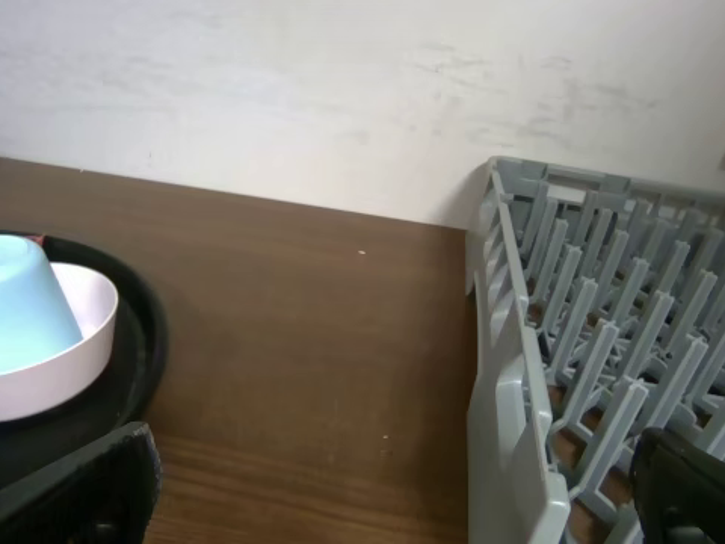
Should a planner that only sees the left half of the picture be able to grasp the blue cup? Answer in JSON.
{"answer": "yes"}
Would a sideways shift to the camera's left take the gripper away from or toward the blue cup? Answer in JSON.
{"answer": "toward"}
